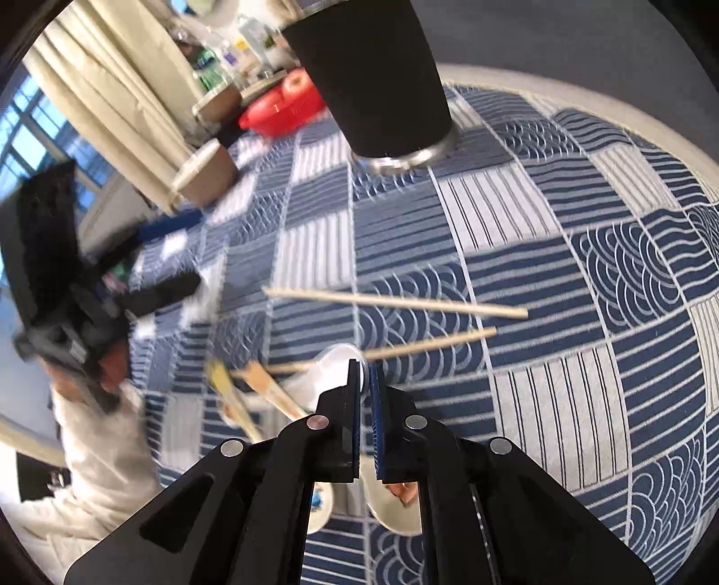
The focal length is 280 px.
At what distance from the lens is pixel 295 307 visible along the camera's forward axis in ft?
0.667

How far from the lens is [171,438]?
0.654ft

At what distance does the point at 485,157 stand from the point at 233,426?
0.972ft

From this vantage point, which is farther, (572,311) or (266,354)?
(266,354)

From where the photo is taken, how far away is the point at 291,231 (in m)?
0.247

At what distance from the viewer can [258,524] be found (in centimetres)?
3.9

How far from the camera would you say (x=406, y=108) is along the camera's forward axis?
0.176 meters

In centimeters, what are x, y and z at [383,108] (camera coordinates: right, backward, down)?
(1.9, -17.7, -14.8)

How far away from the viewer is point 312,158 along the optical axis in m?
0.301

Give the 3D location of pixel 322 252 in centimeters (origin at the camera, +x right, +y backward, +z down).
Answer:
(-2.9, -21.7, -3.7)

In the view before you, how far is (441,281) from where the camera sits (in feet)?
0.537

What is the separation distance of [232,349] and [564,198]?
28.6cm

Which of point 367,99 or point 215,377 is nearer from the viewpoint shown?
point 367,99

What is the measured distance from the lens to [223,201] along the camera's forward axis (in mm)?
357

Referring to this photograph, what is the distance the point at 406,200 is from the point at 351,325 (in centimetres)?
10.7

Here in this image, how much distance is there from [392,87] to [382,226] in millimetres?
111

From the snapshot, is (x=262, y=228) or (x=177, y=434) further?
(x=262, y=228)
